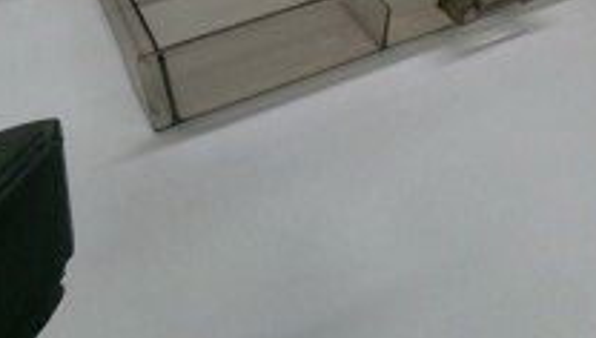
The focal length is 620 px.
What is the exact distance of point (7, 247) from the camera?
76 mm

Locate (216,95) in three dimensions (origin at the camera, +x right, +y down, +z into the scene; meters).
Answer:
(-0.025, -0.022, 0.186)

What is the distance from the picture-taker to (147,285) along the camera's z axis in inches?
6.13

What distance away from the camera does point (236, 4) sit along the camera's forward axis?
22.2 cm

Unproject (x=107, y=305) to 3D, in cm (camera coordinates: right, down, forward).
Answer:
(-4.6, 3.3, 15.2)

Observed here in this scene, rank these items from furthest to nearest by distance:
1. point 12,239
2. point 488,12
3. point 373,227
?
point 488,12 → point 373,227 → point 12,239

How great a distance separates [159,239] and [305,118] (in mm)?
57

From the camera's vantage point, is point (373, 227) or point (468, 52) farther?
point (468, 52)

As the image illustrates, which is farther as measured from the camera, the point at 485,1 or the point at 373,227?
the point at 485,1

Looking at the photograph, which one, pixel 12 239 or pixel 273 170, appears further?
pixel 273 170

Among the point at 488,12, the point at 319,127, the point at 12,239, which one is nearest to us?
the point at 12,239

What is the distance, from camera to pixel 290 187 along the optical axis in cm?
17.4

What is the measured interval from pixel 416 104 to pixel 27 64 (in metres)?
0.130

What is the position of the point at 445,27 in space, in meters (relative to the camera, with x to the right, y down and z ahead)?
(0.051, -0.049, 0.214)

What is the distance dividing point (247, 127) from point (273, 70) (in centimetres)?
2.0

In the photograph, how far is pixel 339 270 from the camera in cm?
15.8

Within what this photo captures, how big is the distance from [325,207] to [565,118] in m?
0.079

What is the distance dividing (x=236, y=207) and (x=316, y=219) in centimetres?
2.2

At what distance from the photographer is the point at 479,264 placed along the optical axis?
0.159 metres

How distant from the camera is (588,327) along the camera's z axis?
14.8 cm

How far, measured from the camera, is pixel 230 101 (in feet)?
0.627

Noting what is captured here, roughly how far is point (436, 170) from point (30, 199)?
4.76 inches

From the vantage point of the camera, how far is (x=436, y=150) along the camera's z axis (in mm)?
181
